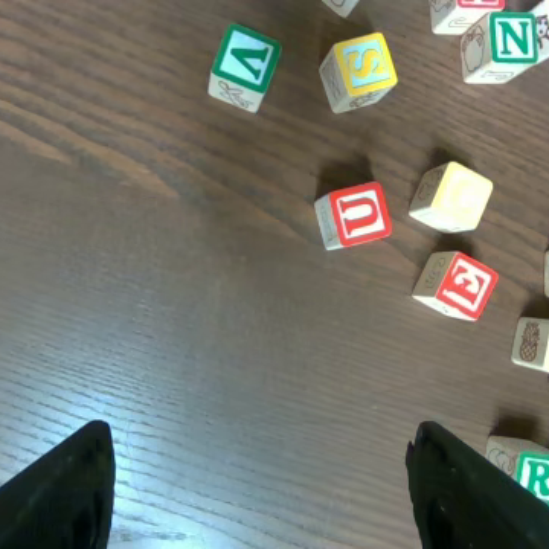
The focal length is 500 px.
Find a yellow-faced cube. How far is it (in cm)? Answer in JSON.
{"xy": [449, 203], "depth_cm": 27.2}
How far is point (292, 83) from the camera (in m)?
0.291
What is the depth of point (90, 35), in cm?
27.5
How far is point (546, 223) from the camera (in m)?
0.315
